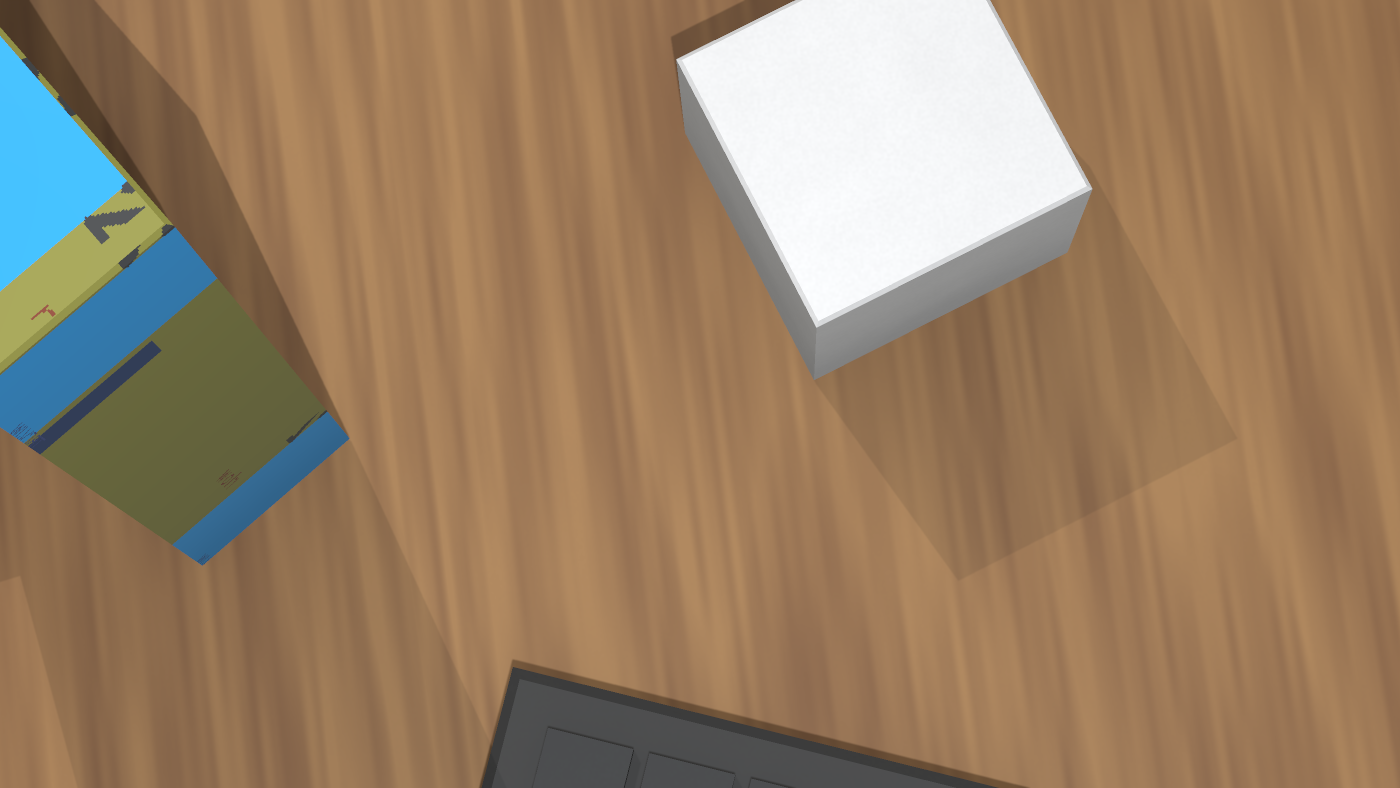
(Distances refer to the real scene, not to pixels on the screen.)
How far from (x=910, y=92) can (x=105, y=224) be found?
18.2 cm

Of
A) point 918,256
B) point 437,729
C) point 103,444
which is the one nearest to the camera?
point 103,444

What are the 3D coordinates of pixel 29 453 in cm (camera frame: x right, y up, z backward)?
(-12.7, -1.1, -63.2)

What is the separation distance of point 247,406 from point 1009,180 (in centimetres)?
13.8

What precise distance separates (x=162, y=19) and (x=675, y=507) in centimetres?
13.8

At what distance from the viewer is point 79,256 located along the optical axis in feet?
1.47

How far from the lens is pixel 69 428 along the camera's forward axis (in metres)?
0.49

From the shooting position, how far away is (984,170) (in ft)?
1.91

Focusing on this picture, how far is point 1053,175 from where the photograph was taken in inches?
22.85

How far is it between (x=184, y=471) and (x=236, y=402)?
0.064 ft

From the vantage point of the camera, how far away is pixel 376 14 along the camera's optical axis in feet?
2.12

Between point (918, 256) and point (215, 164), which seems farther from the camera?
point (215, 164)

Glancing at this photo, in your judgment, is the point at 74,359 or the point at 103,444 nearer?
the point at 74,359

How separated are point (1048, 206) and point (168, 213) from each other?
173 mm

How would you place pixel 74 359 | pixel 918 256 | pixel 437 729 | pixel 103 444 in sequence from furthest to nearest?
pixel 437 729
pixel 918 256
pixel 103 444
pixel 74 359

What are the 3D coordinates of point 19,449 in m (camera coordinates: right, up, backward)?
(-0.129, -0.011, -0.632)

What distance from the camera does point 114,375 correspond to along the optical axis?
0.48 metres

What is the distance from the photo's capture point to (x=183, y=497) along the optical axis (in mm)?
573

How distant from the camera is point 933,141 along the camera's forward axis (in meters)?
0.58

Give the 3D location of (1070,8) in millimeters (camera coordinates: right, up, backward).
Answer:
(71, 74, -641)

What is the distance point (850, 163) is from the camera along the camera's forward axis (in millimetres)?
582

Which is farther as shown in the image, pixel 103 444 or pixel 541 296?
pixel 541 296

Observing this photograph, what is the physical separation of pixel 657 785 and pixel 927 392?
0.09m
